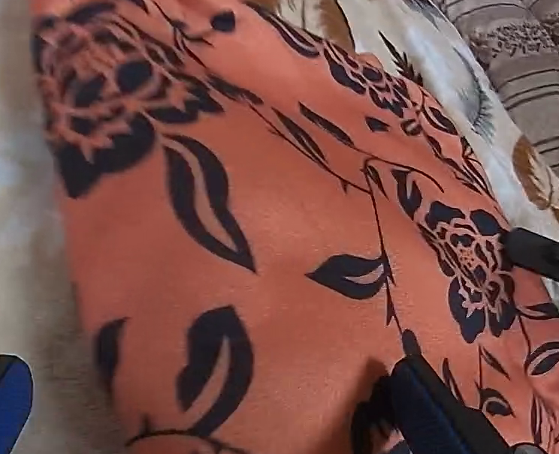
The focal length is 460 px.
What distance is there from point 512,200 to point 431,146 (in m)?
0.14

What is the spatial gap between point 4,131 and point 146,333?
0.310ft

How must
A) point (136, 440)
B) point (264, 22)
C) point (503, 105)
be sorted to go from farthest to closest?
point (503, 105), point (264, 22), point (136, 440)

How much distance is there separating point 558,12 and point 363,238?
0.73m

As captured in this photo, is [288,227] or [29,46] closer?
[288,227]

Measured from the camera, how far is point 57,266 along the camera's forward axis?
130 mm

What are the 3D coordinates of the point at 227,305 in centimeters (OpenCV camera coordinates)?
(-1.2, 1.8, 10.2)

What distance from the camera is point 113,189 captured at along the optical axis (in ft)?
0.36

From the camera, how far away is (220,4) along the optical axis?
0.583 ft

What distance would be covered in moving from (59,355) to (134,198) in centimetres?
5.3

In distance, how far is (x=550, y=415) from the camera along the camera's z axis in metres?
0.19

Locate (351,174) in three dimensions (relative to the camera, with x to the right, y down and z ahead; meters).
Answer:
(0.026, -0.019, 0.166)

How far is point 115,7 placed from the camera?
13.7 centimetres

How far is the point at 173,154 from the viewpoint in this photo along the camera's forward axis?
115 millimetres

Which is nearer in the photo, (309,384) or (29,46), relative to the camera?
(309,384)

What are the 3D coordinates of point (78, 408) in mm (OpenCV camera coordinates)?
(-55, 52, 114)

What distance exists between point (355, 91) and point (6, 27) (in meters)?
0.17

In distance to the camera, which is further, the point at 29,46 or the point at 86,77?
the point at 29,46

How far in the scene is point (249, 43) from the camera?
0.18 m

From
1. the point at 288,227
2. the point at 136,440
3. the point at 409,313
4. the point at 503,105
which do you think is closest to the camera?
the point at 136,440

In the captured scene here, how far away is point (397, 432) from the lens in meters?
0.11

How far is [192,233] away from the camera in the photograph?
0.351 ft

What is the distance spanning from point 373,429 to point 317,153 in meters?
0.09
